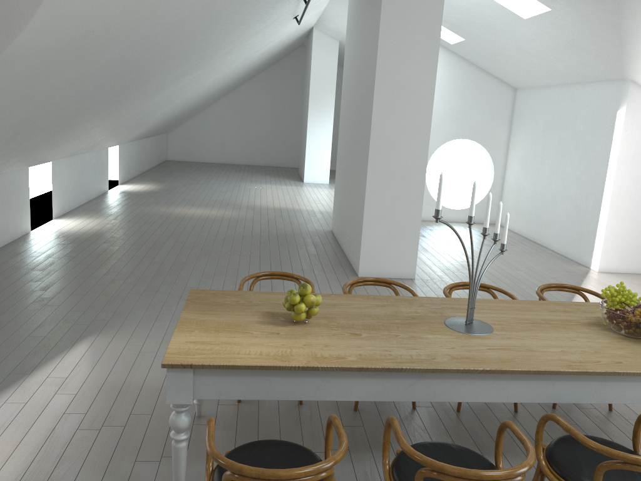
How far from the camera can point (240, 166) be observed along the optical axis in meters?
18.6

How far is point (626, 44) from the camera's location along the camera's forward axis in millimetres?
6316

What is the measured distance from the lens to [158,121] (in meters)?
12.8

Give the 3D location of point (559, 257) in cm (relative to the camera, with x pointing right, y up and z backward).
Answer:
(367, -51, -850)

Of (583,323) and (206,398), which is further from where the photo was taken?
(583,323)

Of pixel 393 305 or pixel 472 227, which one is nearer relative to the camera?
pixel 393 305

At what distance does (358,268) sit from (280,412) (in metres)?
3.29

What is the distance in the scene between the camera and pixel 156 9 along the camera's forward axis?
14.2ft

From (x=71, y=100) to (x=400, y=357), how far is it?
4.41m

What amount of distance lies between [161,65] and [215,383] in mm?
5100

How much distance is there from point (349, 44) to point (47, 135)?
4.38 m

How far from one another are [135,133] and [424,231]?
6.74 meters

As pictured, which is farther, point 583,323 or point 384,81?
point 384,81

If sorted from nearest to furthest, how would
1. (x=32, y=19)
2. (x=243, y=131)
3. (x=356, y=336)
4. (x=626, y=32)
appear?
(x=356, y=336), (x=32, y=19), (x=626, y=32), (x=243, y=131)

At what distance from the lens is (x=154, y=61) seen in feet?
20.1

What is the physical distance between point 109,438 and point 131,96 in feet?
17.5

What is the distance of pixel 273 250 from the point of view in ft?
25.3

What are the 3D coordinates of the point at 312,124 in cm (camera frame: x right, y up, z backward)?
(-21, 271, -1512)

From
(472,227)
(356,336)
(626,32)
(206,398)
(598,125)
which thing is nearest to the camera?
(206,398)

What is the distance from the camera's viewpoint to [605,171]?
25.2 ft

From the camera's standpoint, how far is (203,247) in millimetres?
7566

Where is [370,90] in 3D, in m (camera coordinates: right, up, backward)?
(0.59, 1.56, -6.48)

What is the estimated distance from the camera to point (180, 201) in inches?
432
